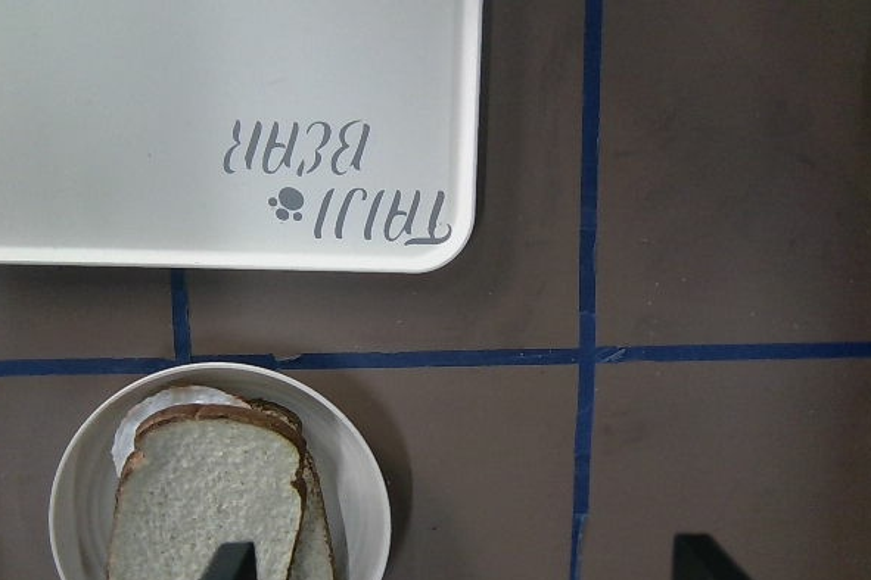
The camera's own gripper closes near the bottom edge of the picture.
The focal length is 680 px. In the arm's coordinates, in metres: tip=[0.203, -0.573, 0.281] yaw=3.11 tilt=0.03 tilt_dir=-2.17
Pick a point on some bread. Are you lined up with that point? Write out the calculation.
Bread: pixel (235, 489)
Where the gripper would land: (424, 367)
Offset right in the picture ~ -0.109 m
Offset up in the picture ~ -0.058 m
Picture right, in the arm's axes = (cos(yaw), sin(yaw)) = (cos(3.11), sin(3.11)) = (-1.000, 0.032)
Picture up, in the arm's axes = (-sin(yaw), cos(yaw)) = (-0.032, -1.000)
Move = offset right * picture right + offset up * picture up = -0.109 * (-1.000, 0.032) + (-0.058) * (-0.032, -1.000) = (0.111, 0.055) m
Goal = tip + move = (0.203, -0.573) + (0.111, 0.055) = (0.314, -0.518) m
Length of the move = sqrt(0.111**2 + 0.055**2) = 0.124 m
Lined up (within 0.02 m)? 0.124 >= 0.02, so no
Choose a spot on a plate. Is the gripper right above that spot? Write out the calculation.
Plate: pixel (87, 482)
Where the gripper would land: (424, 367)
Offset right in the picture ~ -0.209 m
Offset up in the picture ~ -0.065 m
Picture right, in the arm's axes = (cos(yaw), sin(yaw)) = (cos(3.11), sin(3.11)) = (-1.000, 0.032)
Picture up, in the arm's axes = (-sin(yaw), cos(yaw)) = (-0.032, -1.000)
Move = offset right * picture right + offset up * picture up = -0.209 * (-1.000, 0.032) + (-0.065) * (-0.032, -1.000) = (0.211, 0.058) m
Goal = tip + move = (0.203, -0.573) + (0.211, 0.058) = (0.414, -0.515) m
Length of the move = sqrt(0.211**2 + 0.058**2) = 0.219 m
Lined up (within 0.02 m)? 0.219 >= 0.02, so no
